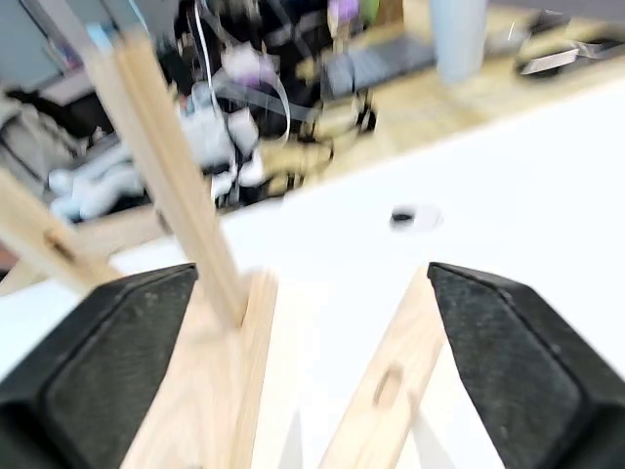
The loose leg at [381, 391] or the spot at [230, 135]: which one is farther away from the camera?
The spot at [230, 135]

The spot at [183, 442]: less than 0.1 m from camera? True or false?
False

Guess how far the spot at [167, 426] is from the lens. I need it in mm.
210 mm

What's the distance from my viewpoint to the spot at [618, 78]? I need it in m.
0.361 m

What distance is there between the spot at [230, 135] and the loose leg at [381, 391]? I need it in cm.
43.1 cm

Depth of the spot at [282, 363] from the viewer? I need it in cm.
24.2 cm

